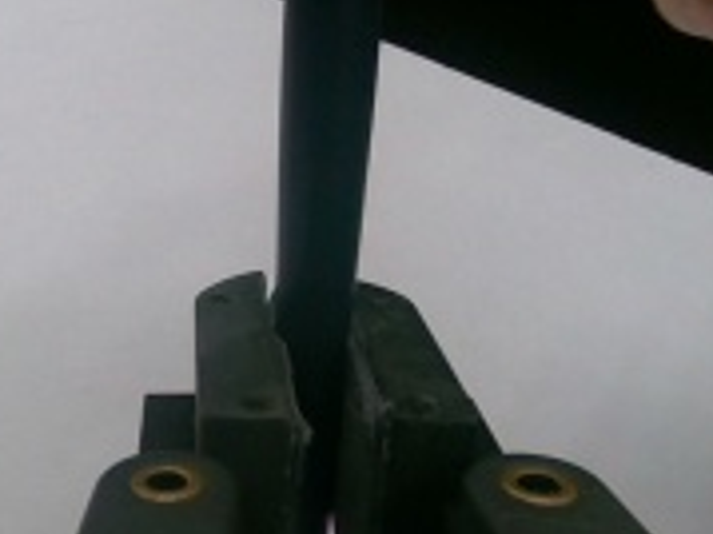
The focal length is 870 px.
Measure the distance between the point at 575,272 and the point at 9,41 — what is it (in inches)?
10.76

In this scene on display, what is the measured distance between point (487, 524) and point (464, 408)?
1.5cm

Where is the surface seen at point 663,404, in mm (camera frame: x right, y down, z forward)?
(102, 48, 312)

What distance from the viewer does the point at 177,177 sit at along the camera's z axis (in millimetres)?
344

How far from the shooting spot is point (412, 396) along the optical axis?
3.31 inches

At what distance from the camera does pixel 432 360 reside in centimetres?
9.2

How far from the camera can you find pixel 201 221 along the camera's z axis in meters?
0.33

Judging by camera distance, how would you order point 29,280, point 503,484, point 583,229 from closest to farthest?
point 503,484
point 29,280
point 583,229

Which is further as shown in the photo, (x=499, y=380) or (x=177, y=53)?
(x=177, y=53)

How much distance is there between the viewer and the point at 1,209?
0.981 ft

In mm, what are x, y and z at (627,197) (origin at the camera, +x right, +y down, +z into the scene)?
(120, -30, 422)

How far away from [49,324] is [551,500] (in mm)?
217

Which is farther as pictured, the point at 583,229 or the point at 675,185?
the point at 675,185

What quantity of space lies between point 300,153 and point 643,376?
0.27m

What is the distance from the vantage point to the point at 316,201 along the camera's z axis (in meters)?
0.09

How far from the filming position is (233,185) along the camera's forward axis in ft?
1.15

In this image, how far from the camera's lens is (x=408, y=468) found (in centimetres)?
8.1

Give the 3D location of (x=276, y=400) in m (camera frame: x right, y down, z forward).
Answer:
(-0.008, 0.012, 0.080)

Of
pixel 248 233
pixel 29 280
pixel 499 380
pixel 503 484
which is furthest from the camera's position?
pixel 248 233

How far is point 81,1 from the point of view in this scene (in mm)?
447

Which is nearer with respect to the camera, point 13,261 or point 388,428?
point 388,428

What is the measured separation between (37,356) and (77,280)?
0.128 feet
